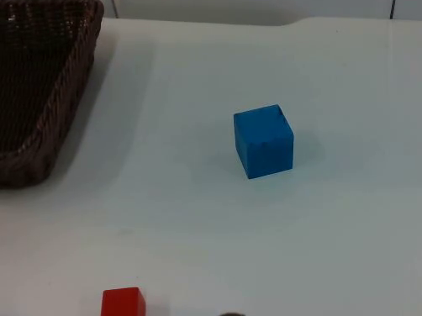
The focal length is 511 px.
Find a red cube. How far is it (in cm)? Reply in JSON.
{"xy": [123, 311], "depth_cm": 40.0}
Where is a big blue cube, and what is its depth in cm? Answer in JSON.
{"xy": [262, 141], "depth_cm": 49.4}
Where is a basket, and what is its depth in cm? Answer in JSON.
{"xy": [38, 87], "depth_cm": 62.6}
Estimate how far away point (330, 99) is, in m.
0.613
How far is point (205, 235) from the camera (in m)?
0.485
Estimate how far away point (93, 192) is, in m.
0.523
